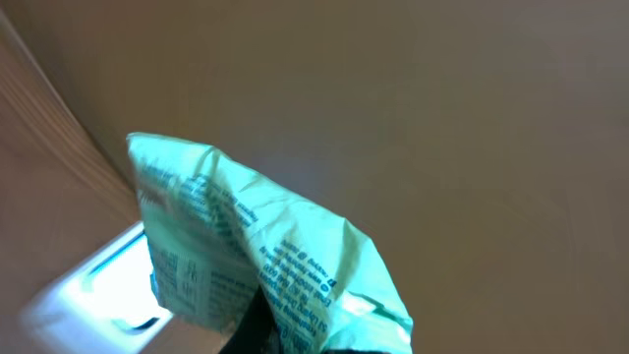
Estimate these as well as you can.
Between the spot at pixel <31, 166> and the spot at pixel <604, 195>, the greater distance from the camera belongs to the spot at pixel <31, 166>.
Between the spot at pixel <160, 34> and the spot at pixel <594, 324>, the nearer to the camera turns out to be the spot at pixel <594, 324>.
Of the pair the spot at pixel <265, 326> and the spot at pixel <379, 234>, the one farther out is the spot at pixel <379, 234>.
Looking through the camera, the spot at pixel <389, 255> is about 29.9 cm away.
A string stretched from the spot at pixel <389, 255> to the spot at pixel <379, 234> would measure 2.2 cm.
